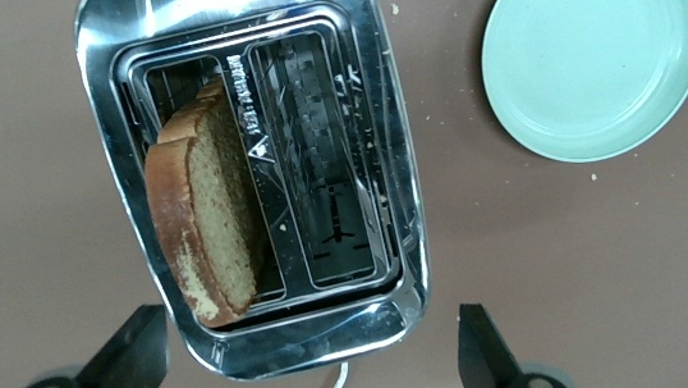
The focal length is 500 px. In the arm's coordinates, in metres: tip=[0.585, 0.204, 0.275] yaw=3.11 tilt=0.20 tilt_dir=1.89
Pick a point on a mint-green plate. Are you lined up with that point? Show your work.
Mint-green plate: at (595, 37)
Going straight down, the gripper lands at: (311, 174)
Offset right in the image: about 0.254 m
Offset up in the image: about 0.056 m
Image right, in the arm's axes = (cos(yaw), sin(yaw)) = (cos(3.11), sin(3.11)) = (-1.000, 0.032)
Image up, in the arm's axes = (-sin(yaw), cos(yaw)) = (-0.032, -1.000)
Move = offset right * image right + offset up * image up = 0.254 * (-1.000, 0.032) + 0.056 * (-0.032, -1.000) = (-0.256, -0.048) m
New position = tip + move = (0.585, 0.204) + (-0.256, -0.048) = (0.329, 0.156) m
Distance to move = sqrt((-0.256)^2 + (-0.048)^2) = 0.260 m
Lined up (within 0.02 m)? 0.260 >= 0.02, so no
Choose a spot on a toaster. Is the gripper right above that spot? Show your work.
Toaster: at (262, 7)
Going straight down, the gripper lands at: (311, 174)
Offset right in the image: about -0.020 m
Offset up in the image: about 0.095 m
Image right, in the arm's axes = (cos(yaw), sin(yaw)) = (cos(3.11), sin(3.11)) = (-1.000, 0.032)
Image up, in the arm's axes = (-sin(yaw), cos(yaw)) = (-0.032, -1.000)
Move = offset right * image right + offset up * image up = -0.020 * (-1.000, 0.032) + 0.095 * (-0.032, -1.000) = (0.017, -0.096) m
New position = tip + move = (0.585, 0.204) + (0.017, -0.096) = (0.602, 0.108) m
Distance to move = sqrt(0.017^2 + (-0.096)^2) = 0.097 m
Lined up (within 0.02 m)? 0.097 >= 0.02, so no
